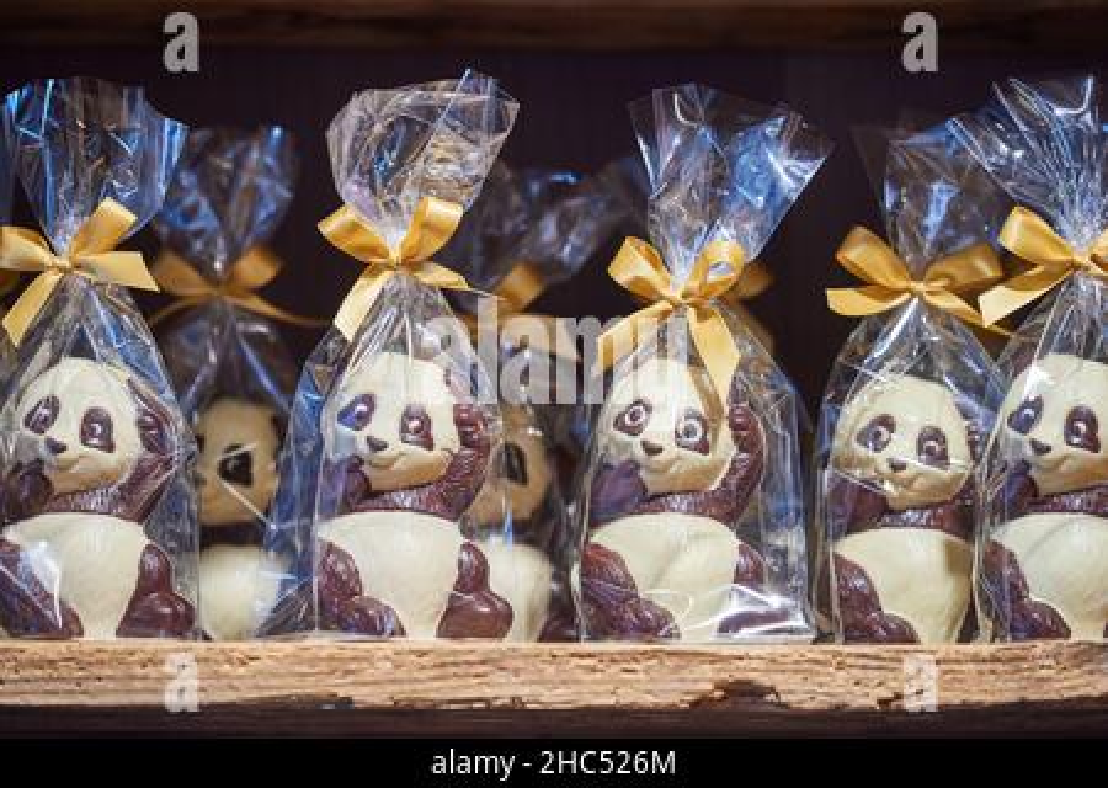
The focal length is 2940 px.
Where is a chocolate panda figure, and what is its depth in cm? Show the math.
Pixel: (405, 506)
Edge pixels: (392, 353), (414, 636)
Apparent span = √((414 − 392)² + (636 − 353)²) = 284 px
Physical span ≈ 12.8 cm
Distance = focal length × physical span ÷ apparent span = 2940 × 12.8 ÷ 284 = 132.5 cm
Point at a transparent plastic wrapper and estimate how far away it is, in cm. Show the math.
Pixel: (400, 392)
Edge pixels: (380, 634), (419, 87)
Apparent span = √((419 − 380)² + (634 − 87)²) = 548 px
Physical span ≈ 25.0 cm
Distance = focal length × physical span ÷ apparent span = 2940 × 25.0 ÷ 548 = 134.1 cm
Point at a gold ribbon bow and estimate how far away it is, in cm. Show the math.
Pixel: (904, 284)
Edge pixels: (828, 289), (998, 279)
Apparent span = √((998 − 828)² + (289 − 279)²) = 170 px
Physical span ≈ 8.1 cm
Distance = focal length × physical span ÷ apparent span = 2940 × 8.1 ÷ 170 = 140.1 cm
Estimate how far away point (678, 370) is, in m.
1.344
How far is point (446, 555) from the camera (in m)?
1.317
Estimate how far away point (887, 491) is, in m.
1.355
